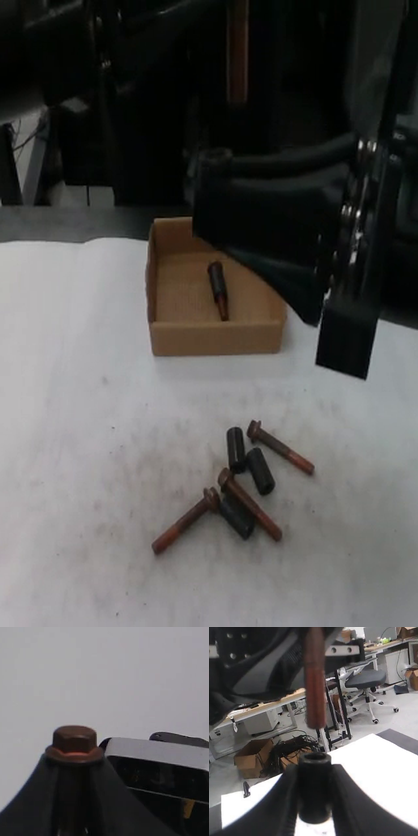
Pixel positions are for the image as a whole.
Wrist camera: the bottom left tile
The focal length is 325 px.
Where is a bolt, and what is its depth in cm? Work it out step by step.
Location: (73, 740)
Opposite edges: (53, 739), (96, 739)
Size in pixels = 96 − 53 = 43 px
Actual size ≈ 1.5 cm
Distance = focal length × actual size ÷ size in pixels = 325 × 1.5 ÷ 43 = 11.3 cm
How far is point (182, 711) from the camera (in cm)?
56.0
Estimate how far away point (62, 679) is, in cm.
58.6
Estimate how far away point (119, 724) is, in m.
0.585
